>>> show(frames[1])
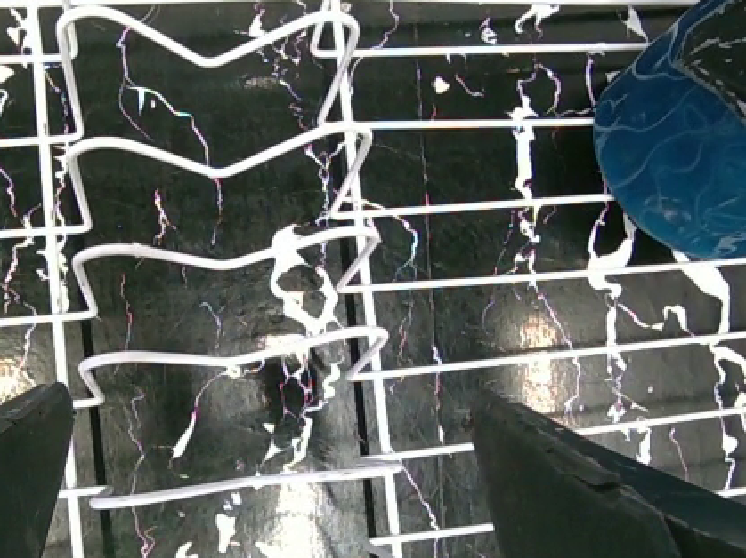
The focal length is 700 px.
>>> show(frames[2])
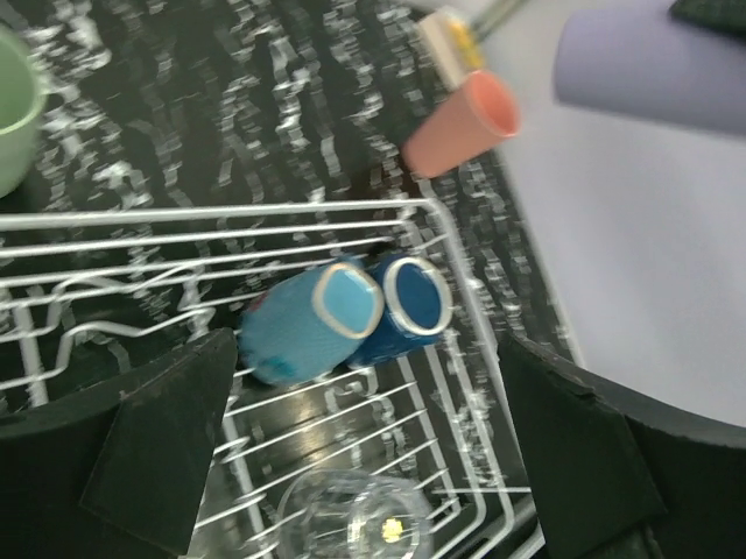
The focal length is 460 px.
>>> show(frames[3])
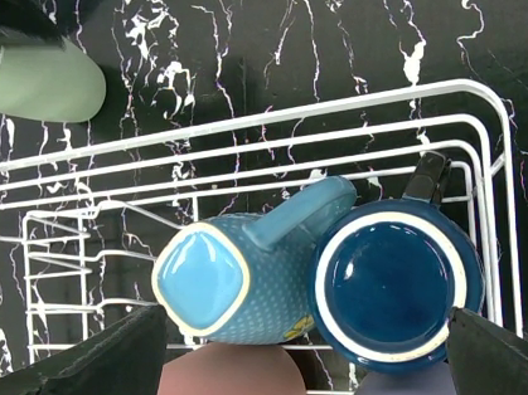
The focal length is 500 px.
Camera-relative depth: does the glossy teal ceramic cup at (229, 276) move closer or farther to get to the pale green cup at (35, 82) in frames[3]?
Farther.
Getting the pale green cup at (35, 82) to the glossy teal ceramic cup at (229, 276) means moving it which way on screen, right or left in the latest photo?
Right.
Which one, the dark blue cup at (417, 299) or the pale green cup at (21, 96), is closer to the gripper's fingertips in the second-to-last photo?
The dark blue cup.
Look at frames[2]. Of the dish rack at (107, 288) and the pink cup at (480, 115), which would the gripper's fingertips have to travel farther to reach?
The pink cup.
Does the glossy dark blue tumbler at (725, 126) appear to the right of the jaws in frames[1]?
Yes.
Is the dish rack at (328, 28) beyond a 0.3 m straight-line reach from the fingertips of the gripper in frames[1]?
No.
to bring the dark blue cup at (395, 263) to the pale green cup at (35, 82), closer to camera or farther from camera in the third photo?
Farther.
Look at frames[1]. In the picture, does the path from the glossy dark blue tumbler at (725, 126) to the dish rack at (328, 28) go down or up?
Up.
